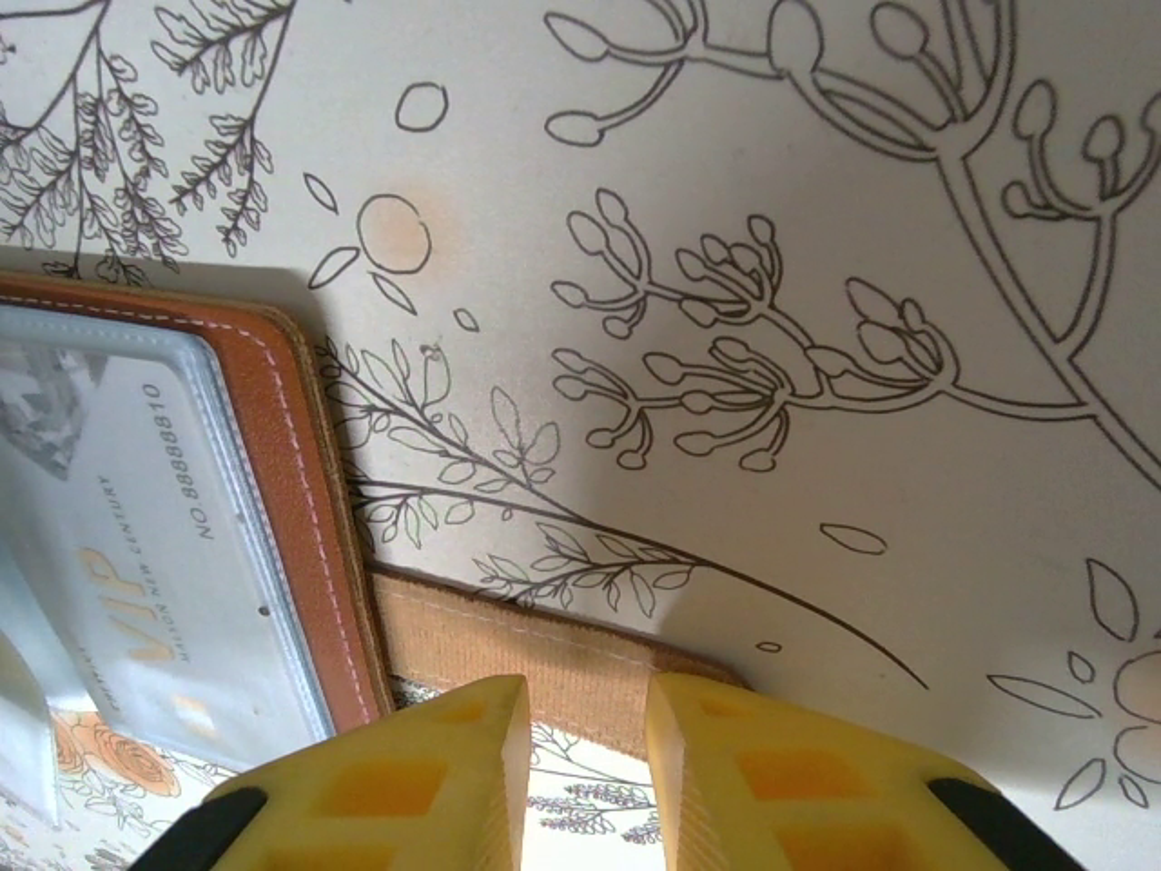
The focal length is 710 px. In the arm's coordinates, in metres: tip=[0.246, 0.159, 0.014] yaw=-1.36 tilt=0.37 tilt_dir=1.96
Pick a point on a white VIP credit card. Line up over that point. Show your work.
White VIP credit card: pixel (135, 530)
Where the gripper would land: (609, 673)
Offset right in the picture ≈ -0.075 m
Offset up in the picture ≈ 0.012 m
Picture right, in the arm's axes = (cos(yaw), sin(yaw)) = (cos(-1.36), sin(-1.36)) = (0.209, -0.978)
Picture up, in the arm's axes = (-sin(yaw), cos(yaw)) = (0.978, 0.209)
Move = offset right × picture right + offset up × picture up = -0.075 × (0.209, -0.978) + 0.012 × (0.978, 0.209) = (-0.004, 0.076) m
New position = tip + move = (0.246, 0.159) + (-0.004, 0.076) = (0.242, 0.235) m
Distance to move = √((-0.004)² + 0.076²) = 0.076 m
Lined up to begin with (within 0.02 m)? 0.076 ≥ 0.02, so no
